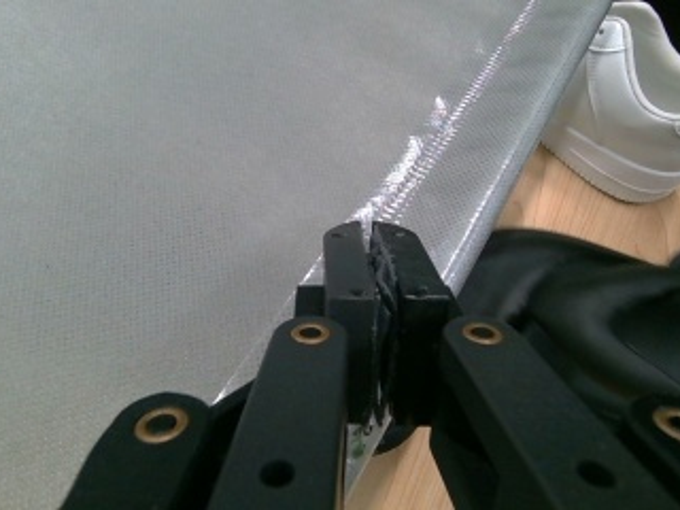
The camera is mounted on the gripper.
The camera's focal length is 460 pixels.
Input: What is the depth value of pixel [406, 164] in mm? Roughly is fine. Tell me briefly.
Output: 143 millimeters from the camera.
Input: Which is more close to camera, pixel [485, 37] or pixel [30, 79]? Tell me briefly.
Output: The nearer one is pixel [30, 79].
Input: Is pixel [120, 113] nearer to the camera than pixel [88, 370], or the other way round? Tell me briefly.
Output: The nearer one is pixel [88, 370].
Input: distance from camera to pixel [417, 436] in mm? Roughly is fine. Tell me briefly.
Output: Looks like 285 millimeters.
